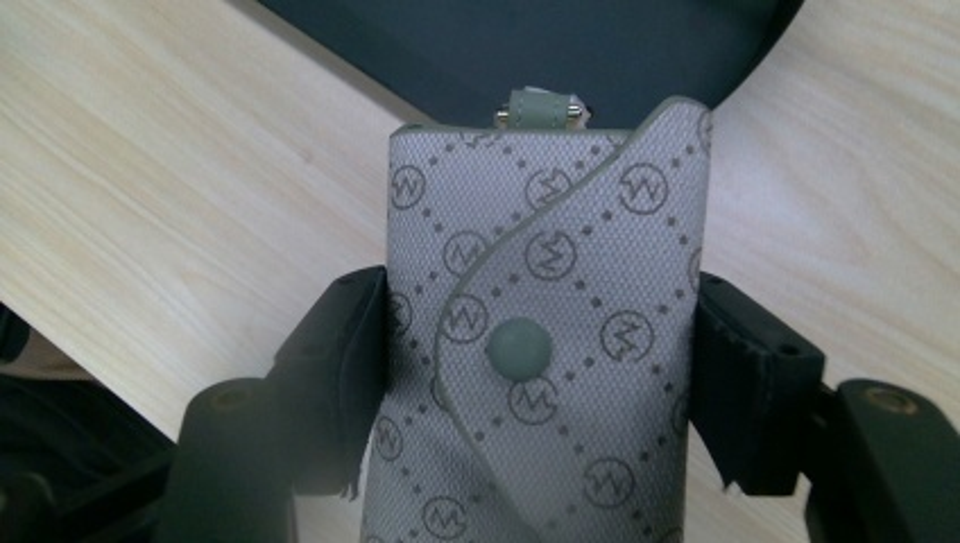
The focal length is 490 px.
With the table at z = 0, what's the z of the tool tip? about 87 millimeters
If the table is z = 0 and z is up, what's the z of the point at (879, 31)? about 0 millimeters
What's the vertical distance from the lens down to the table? about 198 millimeters
